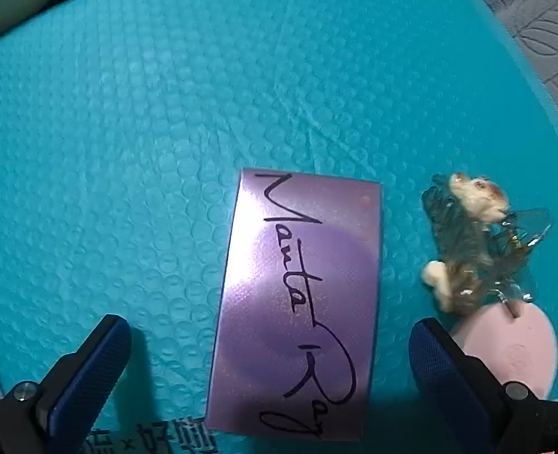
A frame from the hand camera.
Query: What depth would a depth sensor at the camera report for the pink round case? In mm, please.
Result: 92
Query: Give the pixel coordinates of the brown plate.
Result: not found
Query: Give the 3D distance separating the spot at pixel (241, 224) and the spot at pixel (402, 180). In mm, please.
Result: 66
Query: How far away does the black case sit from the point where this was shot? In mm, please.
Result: not visible
Query: Point to the teal bubble mailer, then give the depth in mm.
Result: (158, 94), 135 mm
Query: How much distance separates the camera from the spot at pixel (2, 301)? In mm, please.
Result: 110
